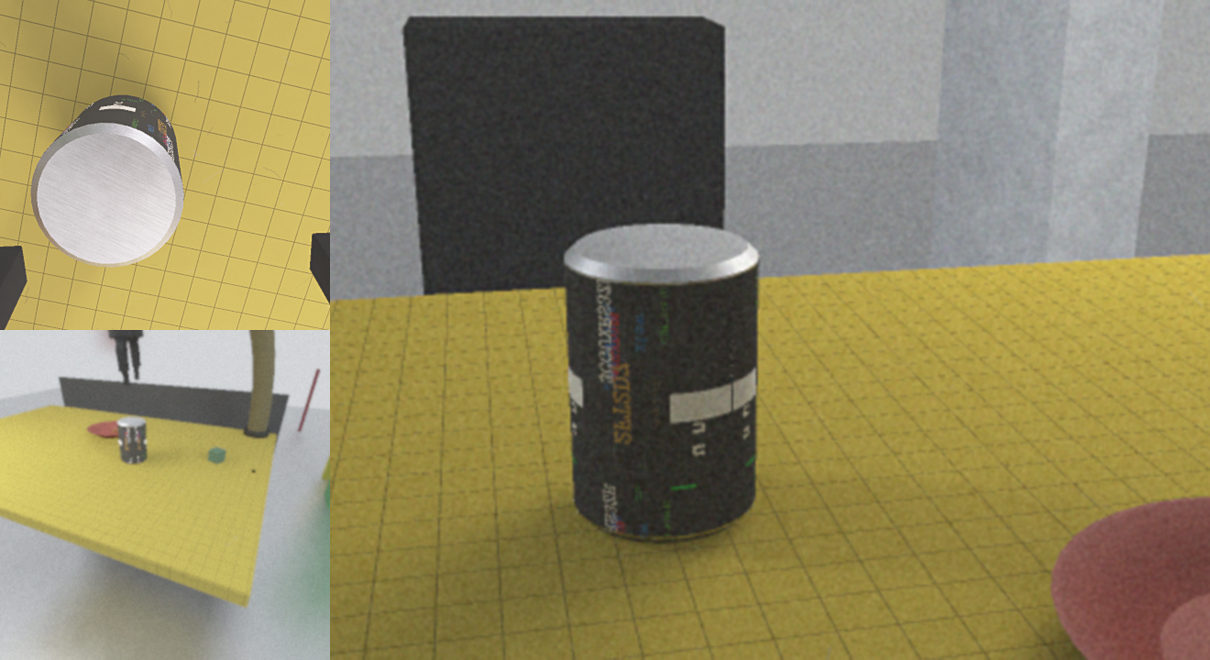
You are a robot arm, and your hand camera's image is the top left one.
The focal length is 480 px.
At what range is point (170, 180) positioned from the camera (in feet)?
0.746

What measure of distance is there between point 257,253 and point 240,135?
0.301 ft

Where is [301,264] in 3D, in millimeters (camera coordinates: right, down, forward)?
(103, 75, 361)

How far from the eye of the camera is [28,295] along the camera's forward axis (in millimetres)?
366

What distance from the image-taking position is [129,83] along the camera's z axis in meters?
0.324

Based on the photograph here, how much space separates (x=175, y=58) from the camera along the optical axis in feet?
1.049

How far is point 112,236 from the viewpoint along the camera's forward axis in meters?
0.235

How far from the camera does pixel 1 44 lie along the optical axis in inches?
12.46

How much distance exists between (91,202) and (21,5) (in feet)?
0.509

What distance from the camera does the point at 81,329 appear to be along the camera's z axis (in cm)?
37.5

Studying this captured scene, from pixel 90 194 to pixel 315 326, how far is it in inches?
9.49

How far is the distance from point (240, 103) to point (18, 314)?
0.758ft

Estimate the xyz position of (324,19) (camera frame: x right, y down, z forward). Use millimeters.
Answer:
(104, -95, 314)

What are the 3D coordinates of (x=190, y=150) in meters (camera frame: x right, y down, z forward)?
(0.018, -0.010, 0.337)

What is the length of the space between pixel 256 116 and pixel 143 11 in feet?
0.337

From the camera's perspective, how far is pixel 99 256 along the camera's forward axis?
0.238m

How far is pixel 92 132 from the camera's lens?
8.72 inches
